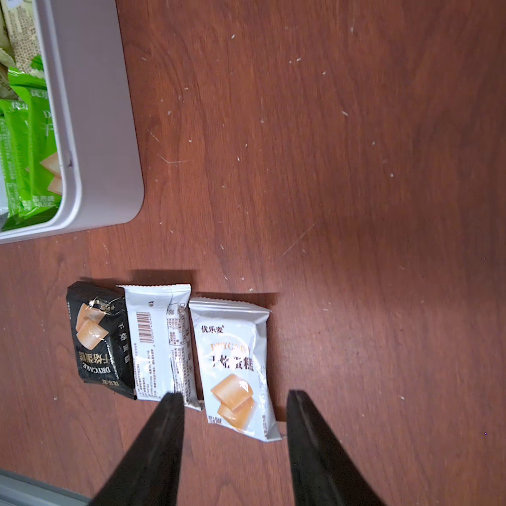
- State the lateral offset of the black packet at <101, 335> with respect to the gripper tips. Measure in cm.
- My estimate is 9.8 centimetres left.
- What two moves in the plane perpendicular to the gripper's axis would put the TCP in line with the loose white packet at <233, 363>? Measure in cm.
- Go 0.5 centimetres left and 4.3 centimetres down.
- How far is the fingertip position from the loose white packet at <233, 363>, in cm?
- 7.3 centimetres in a straight line.
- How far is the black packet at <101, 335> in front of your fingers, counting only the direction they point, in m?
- Approx. 0.090 metres.
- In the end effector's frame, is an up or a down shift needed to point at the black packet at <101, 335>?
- Move the gripper down.
